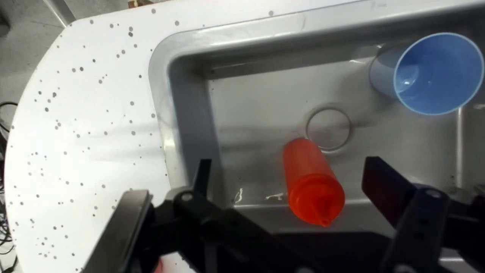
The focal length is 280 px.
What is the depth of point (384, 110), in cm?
24.2
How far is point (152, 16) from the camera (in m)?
0.187
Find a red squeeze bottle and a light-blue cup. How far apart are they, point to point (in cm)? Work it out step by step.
Red squeeze bottle: pixel (315, 190), depth ≈ 16.7 cm
Light-blue cup: pixel (426, 73), depth ≈ 21.5 cm
Difference across the image ≈ 12.8 cm
Depth difference = 21.5 − 16.7 = 4.8 cm
Total distance = √(difference across the image² + depth difference²) = √(12.8² + 4.8²) = 13.7 cm
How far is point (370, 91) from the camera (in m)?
0.240
